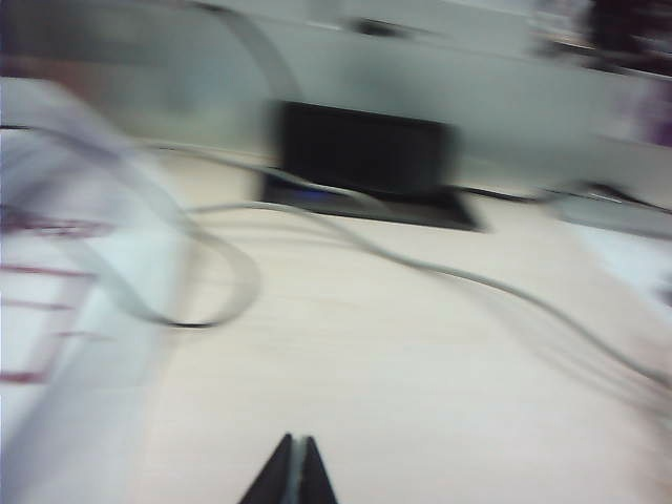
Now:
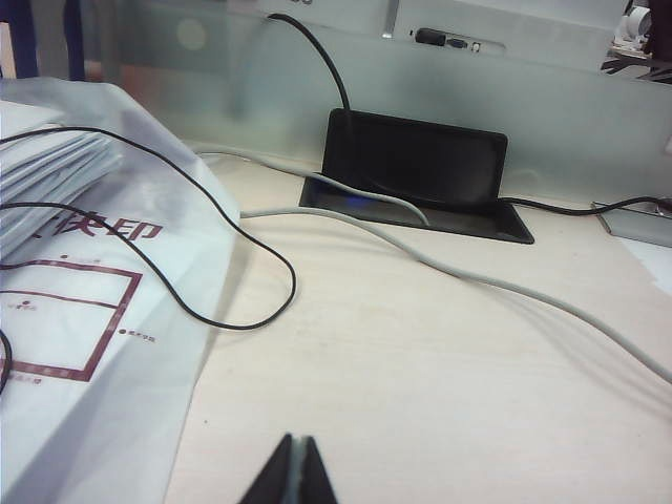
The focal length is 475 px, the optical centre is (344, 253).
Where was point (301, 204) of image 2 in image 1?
[256, 198]
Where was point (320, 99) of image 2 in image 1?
[268, 92]
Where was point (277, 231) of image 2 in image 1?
[230, 227]
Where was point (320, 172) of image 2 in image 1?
[272, 166]
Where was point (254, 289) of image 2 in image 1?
[212, 285]
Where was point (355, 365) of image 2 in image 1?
[318, 355]
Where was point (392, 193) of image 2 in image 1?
[344, 186]
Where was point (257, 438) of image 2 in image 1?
[225, 432]
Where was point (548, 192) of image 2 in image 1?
[494, 180]
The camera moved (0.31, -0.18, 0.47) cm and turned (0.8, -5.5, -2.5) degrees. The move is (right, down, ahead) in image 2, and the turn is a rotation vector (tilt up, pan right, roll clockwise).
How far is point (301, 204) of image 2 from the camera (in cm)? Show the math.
In image 1: (256, 198)
Lens distortion: small
Without the rotation = (256, 198) rotated by (-0.8, 5.5, 2.5) degrees = (305, 203)
Parallax in x = 305 - 301 = 4 px, too small to triangulate
Estimated depth: about 52.5 cm
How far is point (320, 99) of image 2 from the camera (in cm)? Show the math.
In image 1: (268, 92)
Lens distortion: small
Without the rotation = (268, 92) rotated by (-0.8, 5.5, 2.5) degrees = (321, 99)
Parallax in x = 321 - 320 = 1 px, too small to triangulate
Estimated depth: about 60.2 cm
